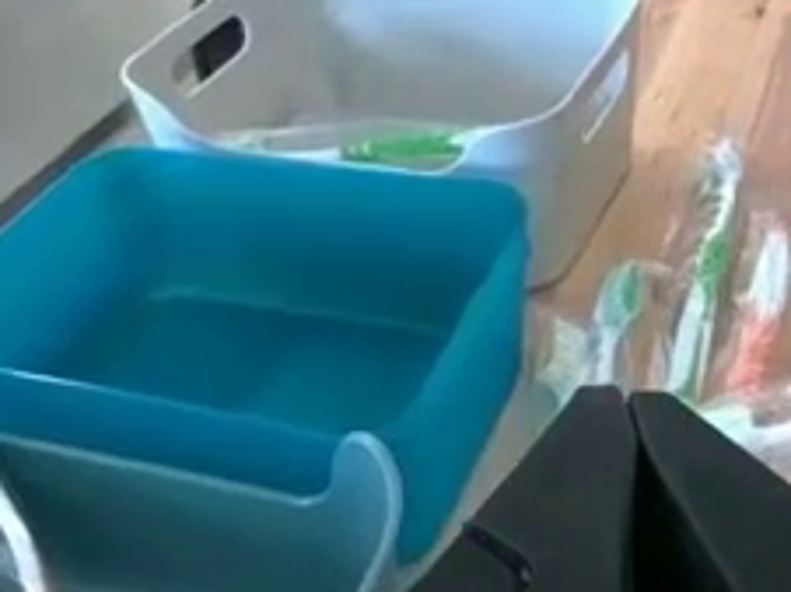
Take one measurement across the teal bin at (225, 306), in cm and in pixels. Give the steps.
Physical span ~ 19.8 cm
Edge pixels: (3, 232), (508, 388)
Span in pixels = sqrt((508 - 3)**2 + (388 - 232)**2) = 529 px
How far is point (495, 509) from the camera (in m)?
0.079
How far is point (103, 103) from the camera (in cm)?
277.8
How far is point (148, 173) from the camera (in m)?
0.457
